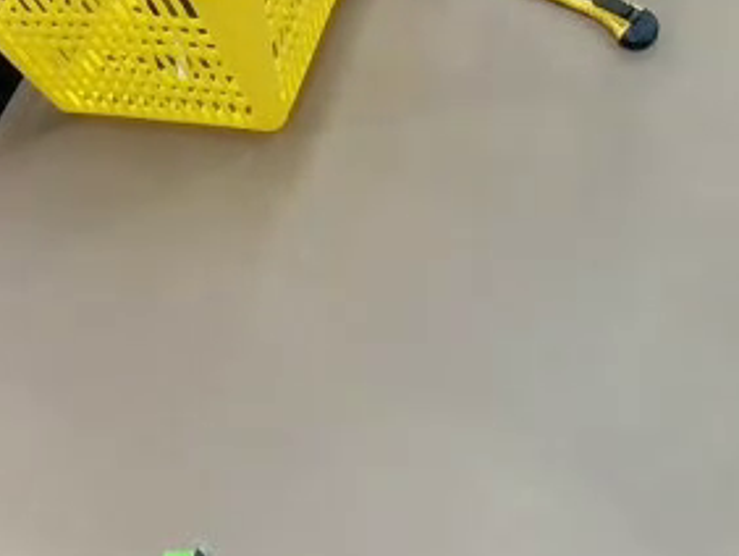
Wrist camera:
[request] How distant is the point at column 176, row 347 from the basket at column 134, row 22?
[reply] 20.1 centimeters.
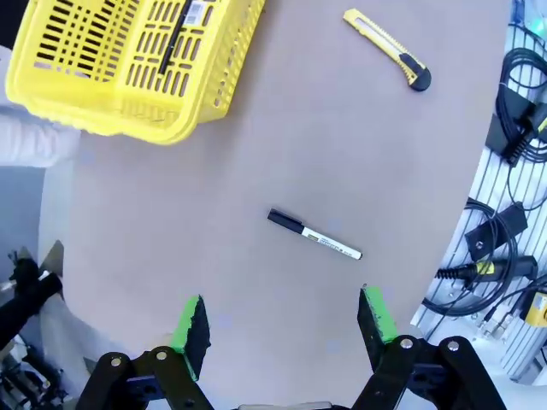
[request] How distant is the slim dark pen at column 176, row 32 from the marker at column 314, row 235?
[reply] 34.3 centimeters.
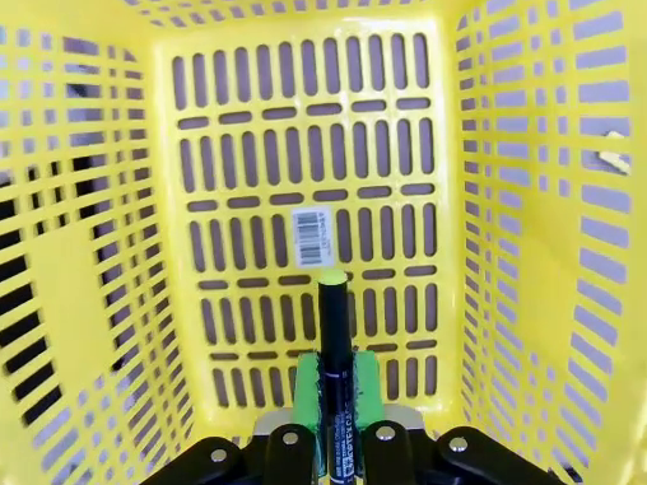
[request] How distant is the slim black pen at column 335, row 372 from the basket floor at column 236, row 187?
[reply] 18.1 centimeters.
